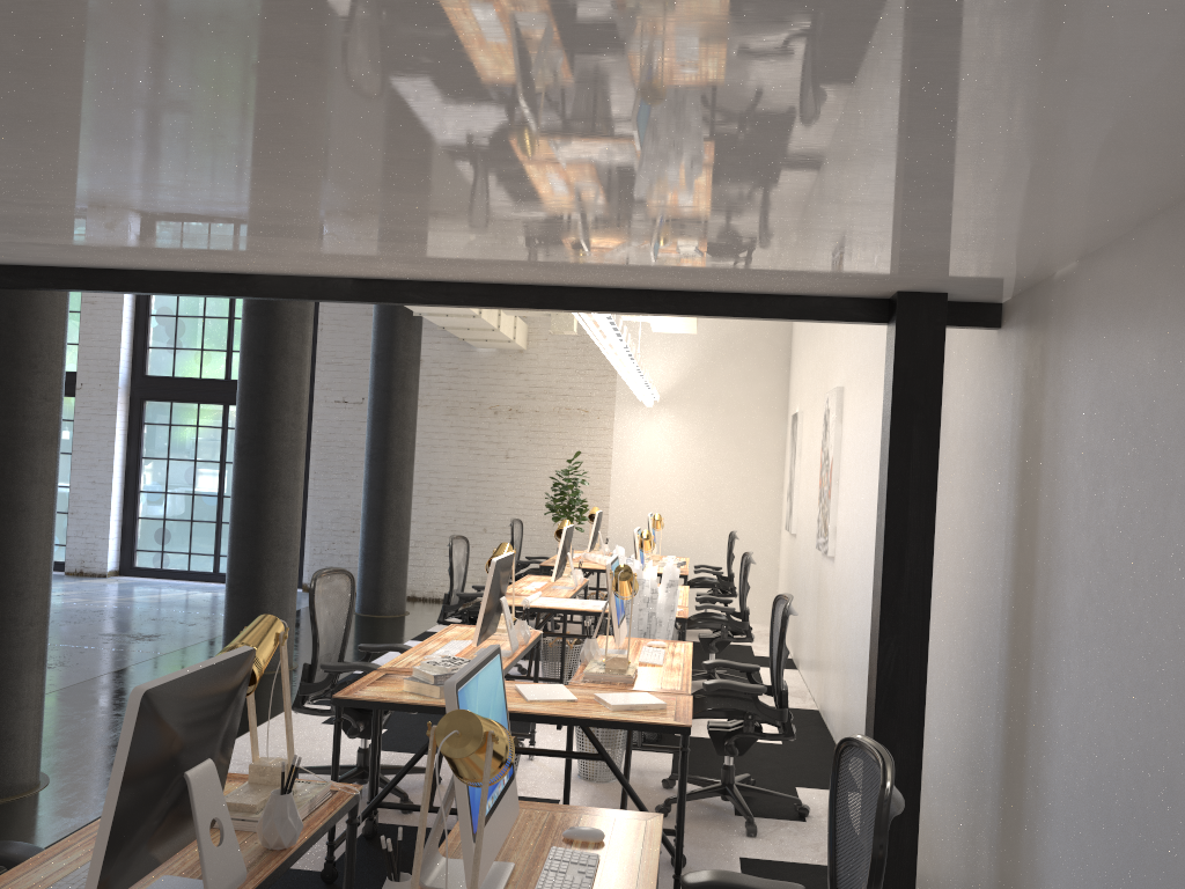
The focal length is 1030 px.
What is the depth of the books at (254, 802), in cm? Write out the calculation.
Endpoints: (226, 799), (331, 793)
Physical size ≈ 27.1 cm
Apparent size = √((331 - 226)² + (799 - 793)²) = 105 px
Distance from the camera = focal length × physical size / apparent size = 1030 × 27.1 / 105 = 265.8 cm
